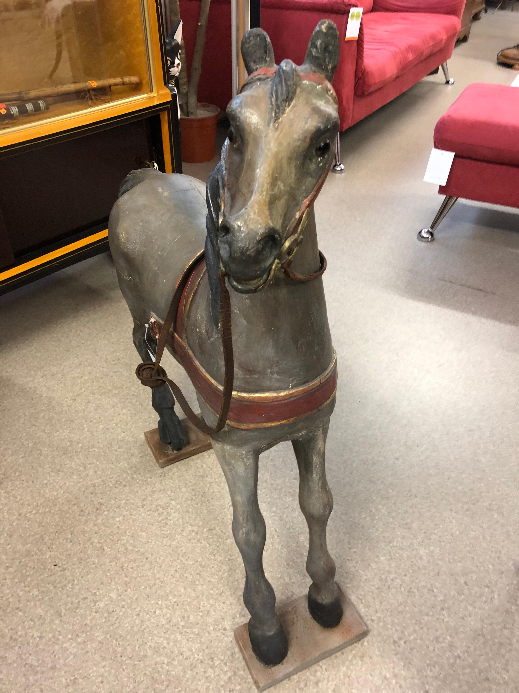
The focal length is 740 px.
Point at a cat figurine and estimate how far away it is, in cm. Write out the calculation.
Location: (174, 60)
Edge pixels: (178, 19), (178, 117)
Size in the image = 117 - 19 = 98 px
True size: about 25.4 cm
Depth = focal length * true size / size in the image = 740 * 25.4 / 98 = 191.8 cm
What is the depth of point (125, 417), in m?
1.642
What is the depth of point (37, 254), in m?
1.808
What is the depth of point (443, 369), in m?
1.798
